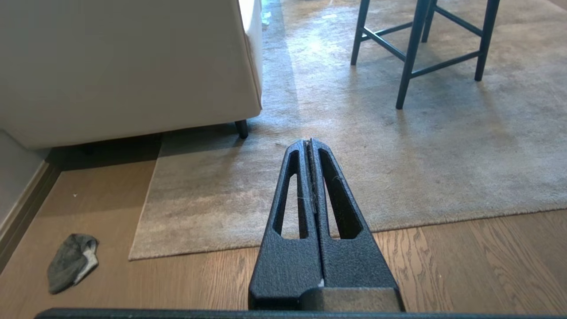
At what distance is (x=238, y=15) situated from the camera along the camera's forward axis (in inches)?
28.57

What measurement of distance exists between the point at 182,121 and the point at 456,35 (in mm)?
1363

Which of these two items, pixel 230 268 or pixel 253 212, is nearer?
pixel 230 268

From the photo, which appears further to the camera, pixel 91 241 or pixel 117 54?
pixel 91 241

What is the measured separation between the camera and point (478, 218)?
0.801 metres

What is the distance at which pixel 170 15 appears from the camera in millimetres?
701

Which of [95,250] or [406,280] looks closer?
[406,280]

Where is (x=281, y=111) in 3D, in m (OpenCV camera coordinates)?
(-0.010, -0.213, 1.191)

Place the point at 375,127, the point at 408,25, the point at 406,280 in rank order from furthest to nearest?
1. the point at 408,25
2. the point at 375,127
3. the point at 406,280

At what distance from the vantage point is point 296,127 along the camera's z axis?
1.122 meters

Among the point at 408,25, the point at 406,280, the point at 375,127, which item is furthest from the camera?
the point at 408,25

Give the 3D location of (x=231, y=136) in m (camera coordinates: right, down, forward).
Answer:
(-0.206, -0.104, 1.130)

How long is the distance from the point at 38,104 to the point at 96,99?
178 mm

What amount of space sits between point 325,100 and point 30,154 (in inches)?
44.50

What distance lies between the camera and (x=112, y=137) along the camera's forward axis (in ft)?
3.236

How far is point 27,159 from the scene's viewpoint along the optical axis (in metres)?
1.019

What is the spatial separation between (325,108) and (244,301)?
777mm

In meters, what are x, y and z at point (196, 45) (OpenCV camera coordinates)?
(-0.235, -0.316, 0.764)

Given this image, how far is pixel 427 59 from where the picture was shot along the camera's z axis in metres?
1.304

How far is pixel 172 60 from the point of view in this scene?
79.0 cm

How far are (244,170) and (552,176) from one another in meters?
0.966

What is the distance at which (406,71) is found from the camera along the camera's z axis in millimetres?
1017

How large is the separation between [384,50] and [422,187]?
2.672 feet
